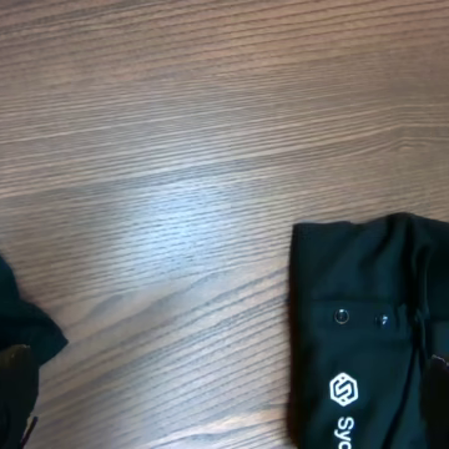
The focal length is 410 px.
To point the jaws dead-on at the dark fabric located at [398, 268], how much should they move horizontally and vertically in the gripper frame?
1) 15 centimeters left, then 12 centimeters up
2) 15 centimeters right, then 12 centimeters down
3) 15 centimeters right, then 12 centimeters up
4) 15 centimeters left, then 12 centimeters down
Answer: 2
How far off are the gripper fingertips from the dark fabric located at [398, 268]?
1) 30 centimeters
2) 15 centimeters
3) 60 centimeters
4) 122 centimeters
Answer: 1
